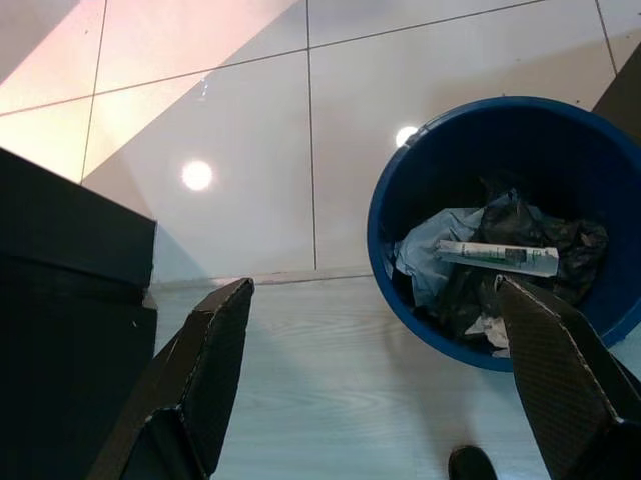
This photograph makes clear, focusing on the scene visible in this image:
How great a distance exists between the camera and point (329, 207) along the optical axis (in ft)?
2.556

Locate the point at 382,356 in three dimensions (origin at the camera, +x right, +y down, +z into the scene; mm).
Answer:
(95, 201, 679)

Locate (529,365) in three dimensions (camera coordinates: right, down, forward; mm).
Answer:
(47, 29, 92)

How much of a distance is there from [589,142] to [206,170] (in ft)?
2.282

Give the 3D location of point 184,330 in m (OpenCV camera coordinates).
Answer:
(-0.028, 0.019, 0.080)

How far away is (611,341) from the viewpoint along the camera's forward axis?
37.5cm

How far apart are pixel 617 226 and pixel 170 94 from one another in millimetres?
916

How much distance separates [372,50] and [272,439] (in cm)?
79.3

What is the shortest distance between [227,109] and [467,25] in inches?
21.23

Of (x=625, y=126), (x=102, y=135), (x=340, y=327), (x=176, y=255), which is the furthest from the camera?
(x=102, y=135)

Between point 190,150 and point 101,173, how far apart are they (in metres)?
0.226

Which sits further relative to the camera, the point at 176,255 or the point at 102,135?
the point at 102,135

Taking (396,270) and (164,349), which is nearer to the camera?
(164,349)

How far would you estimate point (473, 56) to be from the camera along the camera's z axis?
2.648 ft

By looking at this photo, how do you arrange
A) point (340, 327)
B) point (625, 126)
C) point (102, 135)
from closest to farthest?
1. point (625, 126)
2. point (340, 327)
3. point (102, 135)

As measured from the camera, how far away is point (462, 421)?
62.8 cm

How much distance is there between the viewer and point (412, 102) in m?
0.808

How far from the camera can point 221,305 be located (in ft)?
0.289

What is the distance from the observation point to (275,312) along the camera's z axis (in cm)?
74.3

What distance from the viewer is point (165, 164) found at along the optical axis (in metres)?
0.896

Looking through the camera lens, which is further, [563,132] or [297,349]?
[297,349]

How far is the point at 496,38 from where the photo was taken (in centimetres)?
80.7

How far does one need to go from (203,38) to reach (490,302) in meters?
0.891
